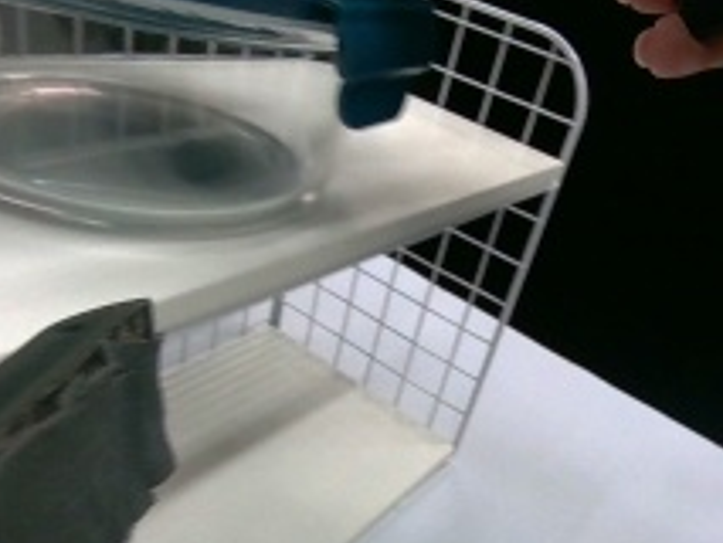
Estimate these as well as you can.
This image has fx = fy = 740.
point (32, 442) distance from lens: 2.7 inches
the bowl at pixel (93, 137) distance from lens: 7.1 inches
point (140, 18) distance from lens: 6.4 inches
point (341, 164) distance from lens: 11.0 inches
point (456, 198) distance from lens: 11.0 inches
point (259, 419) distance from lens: 16.6 inches
